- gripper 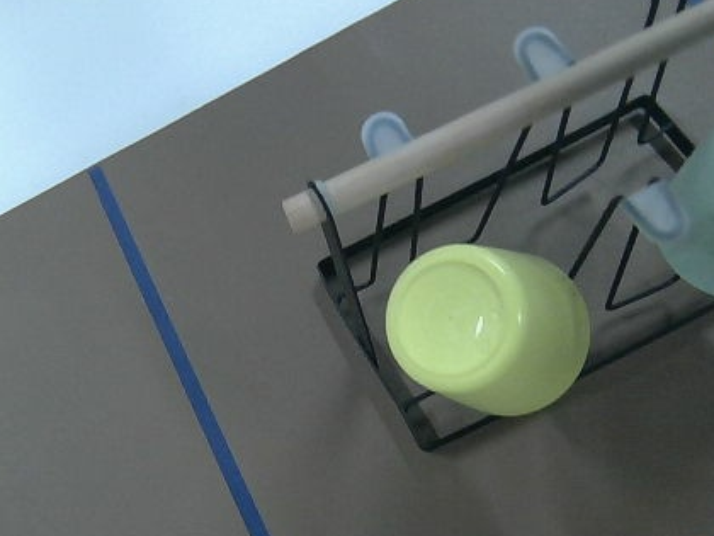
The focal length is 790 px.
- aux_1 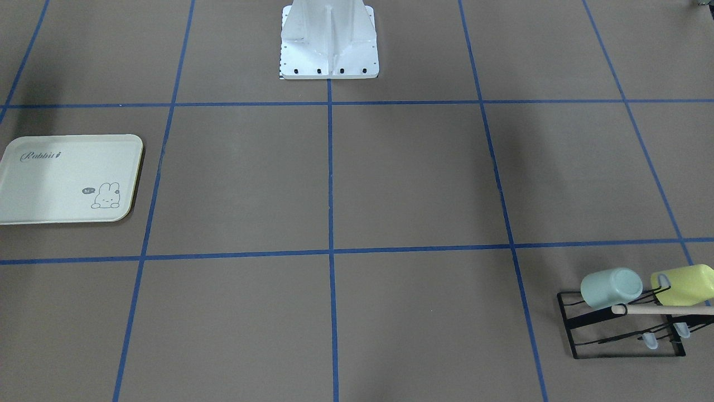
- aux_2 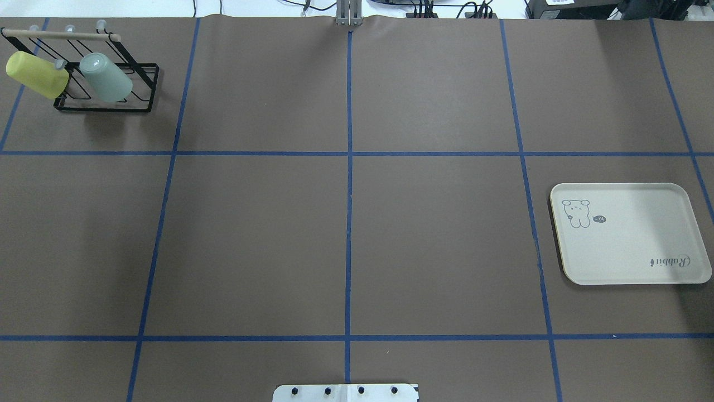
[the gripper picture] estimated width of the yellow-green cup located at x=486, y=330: 2.6 in.
